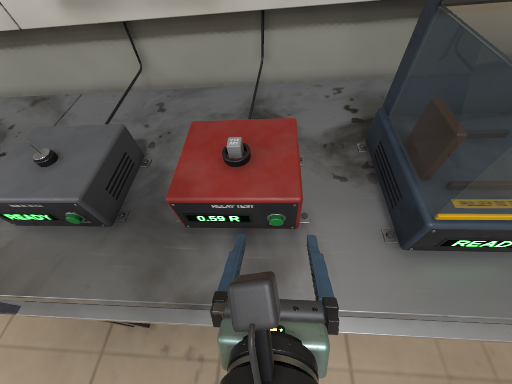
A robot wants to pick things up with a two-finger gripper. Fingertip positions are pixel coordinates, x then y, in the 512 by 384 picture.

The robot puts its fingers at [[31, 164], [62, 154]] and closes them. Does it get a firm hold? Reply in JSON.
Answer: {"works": true}

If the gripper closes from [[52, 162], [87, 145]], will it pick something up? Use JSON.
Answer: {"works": false, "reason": "finger_hits_object"}

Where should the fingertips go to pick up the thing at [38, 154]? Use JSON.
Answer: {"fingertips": [[32, 168], [61, 150]]}

